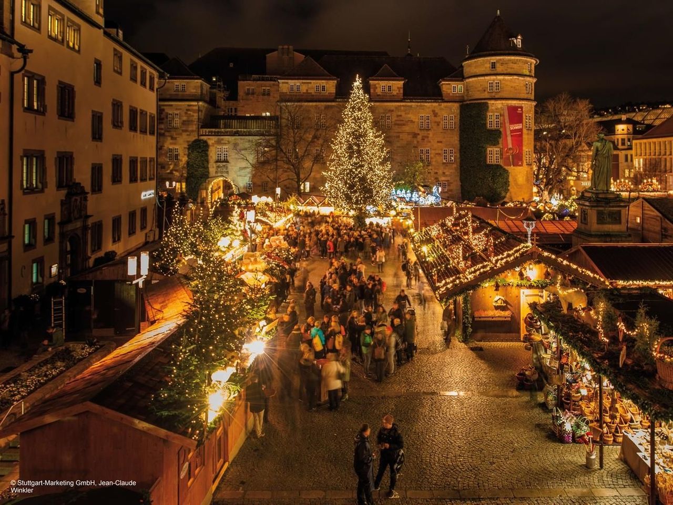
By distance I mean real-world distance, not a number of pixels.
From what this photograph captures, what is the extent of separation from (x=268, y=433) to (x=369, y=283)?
9.64m

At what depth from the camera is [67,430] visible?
6844 mm

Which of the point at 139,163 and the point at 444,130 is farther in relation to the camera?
the point at 444,130

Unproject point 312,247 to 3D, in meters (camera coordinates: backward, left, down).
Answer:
(-33.53, 1.25, -0.26)

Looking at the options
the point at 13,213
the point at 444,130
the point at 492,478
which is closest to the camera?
the point at 492,478

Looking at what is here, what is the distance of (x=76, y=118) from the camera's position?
25641mm

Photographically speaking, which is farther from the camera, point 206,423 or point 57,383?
point 57,383

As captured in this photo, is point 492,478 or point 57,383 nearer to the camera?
point 492,478

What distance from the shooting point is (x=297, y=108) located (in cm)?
5778

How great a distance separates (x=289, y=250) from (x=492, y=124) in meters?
35.9

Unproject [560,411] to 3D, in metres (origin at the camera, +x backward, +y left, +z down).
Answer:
(-11.58, -3.97, 2.81)

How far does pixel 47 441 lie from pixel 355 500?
14.0 feet

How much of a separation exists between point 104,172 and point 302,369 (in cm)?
1982

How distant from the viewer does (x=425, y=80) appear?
60.4m

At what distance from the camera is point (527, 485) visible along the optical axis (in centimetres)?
952

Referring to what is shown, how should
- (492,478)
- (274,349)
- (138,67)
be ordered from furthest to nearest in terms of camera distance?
(138,67)
(274,349)
(492,478)

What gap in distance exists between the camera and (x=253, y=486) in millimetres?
9492

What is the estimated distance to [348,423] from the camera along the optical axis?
12.0 m

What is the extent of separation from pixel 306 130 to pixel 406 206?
57.0 feet

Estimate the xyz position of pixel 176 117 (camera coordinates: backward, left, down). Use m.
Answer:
(-56.56, 13.85, -11.66)

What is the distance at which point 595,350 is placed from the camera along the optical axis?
955 centimetres

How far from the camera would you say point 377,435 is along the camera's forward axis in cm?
1019

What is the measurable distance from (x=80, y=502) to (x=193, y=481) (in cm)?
211
